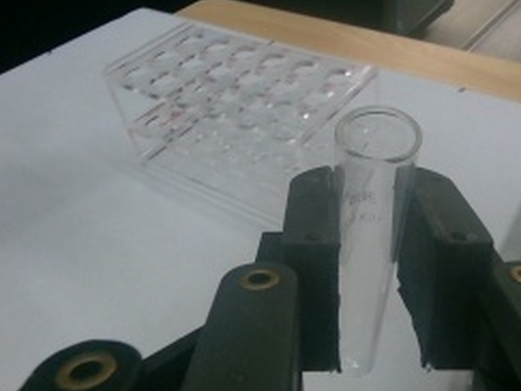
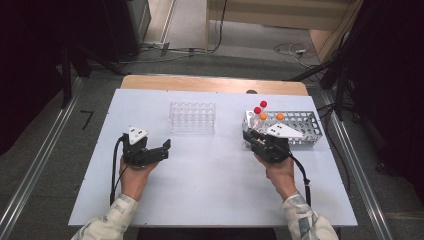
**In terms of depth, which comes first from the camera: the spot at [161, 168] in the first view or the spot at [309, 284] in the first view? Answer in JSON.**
{"answer": "spot at [309, 284] in the first view"}

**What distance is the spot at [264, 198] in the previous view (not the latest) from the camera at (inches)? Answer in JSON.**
{"answer_in": 11.5}

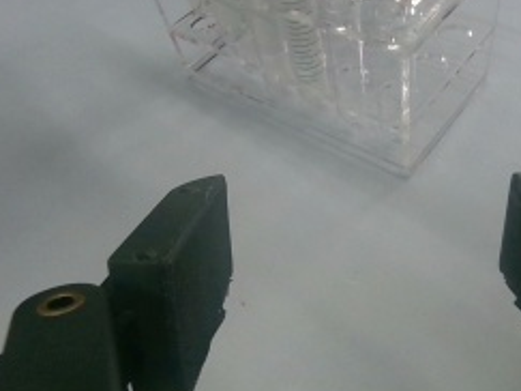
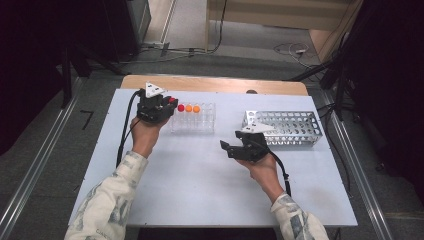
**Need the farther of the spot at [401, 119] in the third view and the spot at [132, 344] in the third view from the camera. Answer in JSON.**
{"answer": "spot at [401, 119] in the third view"}

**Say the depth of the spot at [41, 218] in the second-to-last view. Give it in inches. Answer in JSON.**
{"answer_in": 9.8}

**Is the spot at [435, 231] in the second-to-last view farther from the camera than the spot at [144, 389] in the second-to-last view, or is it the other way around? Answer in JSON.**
{"answer": "spot at [435, 231] in the second-to-last view"}

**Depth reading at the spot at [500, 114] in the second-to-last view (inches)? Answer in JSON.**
{"answer_in": 8.7}

